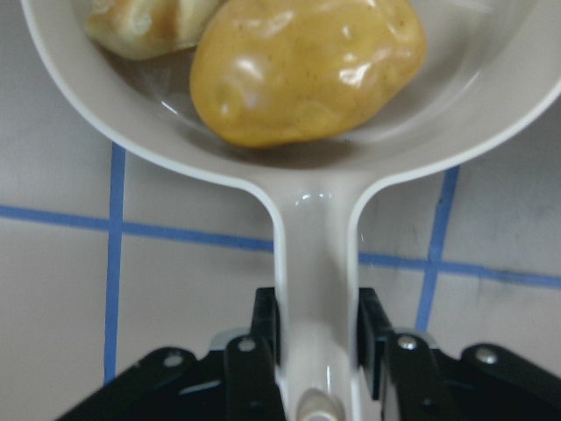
Operator: The surface at 16,248 is how far from the camera? No need to be exact.
Robot: 0.31 m.
Operator: The surface at 49,96 is how far from the camera? No need to be exact.
Robot: 0.29 m.
Operator: The surface at 159,402 is how far from the camera? No need to be exact.
Robot: 0.09 m.
Operator: The surface at 380,331 is how far from the camera? No need to be exact.
Robot: 0.12 m.
Operator: The surface at 490,54 is how far from the camera? No need to be exact.
Robot: 0.20 m.
Operator: The surface at 252,139 is how far from the camera? No need to be exact.
Robot: 0.18 m.
Operator: i need the depth for the surface at 325,24
No need to be exact.
Robot: 0.16 m.
